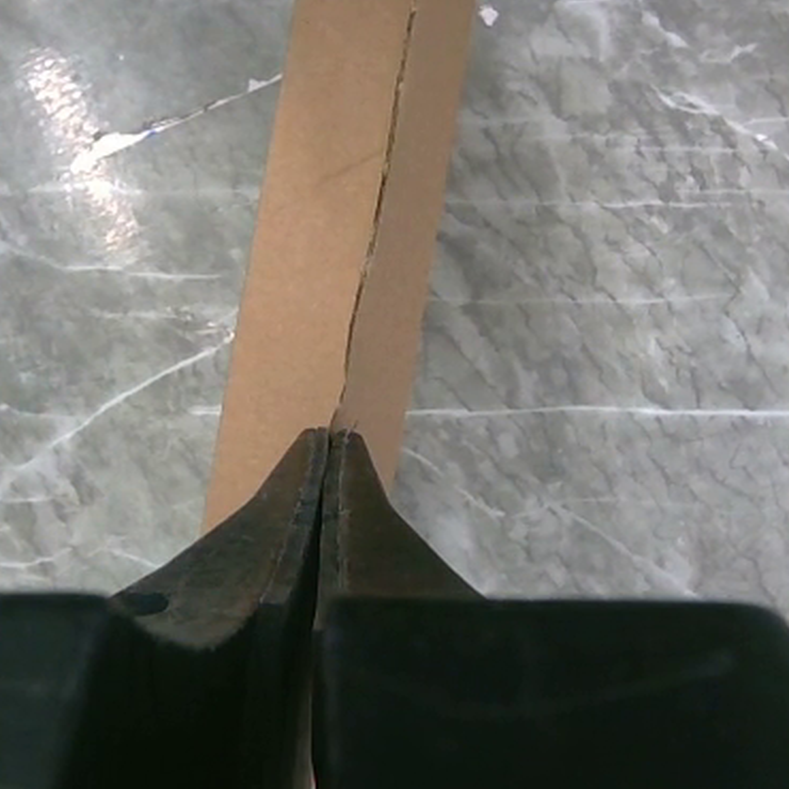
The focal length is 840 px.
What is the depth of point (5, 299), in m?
0.303
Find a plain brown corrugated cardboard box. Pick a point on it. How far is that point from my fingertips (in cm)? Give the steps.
Where the fingertips would meet: pixel (328, 451), depth ≈ 14.9 cm
Plain brown corrugated cardboard box: pixel (350, 207), depth ≈ 15.7 cm
Forward = object depth − fingertip depth = 15.7 − 14.9 = 0.8 cm
Right of the fingertips ≈ 0.4 cm
Down from the fingertips ≈ -4.4 cm
Straight-line distance = √(forward² + right² + down²) = √(0.8² + 0.4² + (-4.4)²) = 4.5 cm
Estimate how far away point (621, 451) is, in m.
0.306
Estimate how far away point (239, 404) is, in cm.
16.4
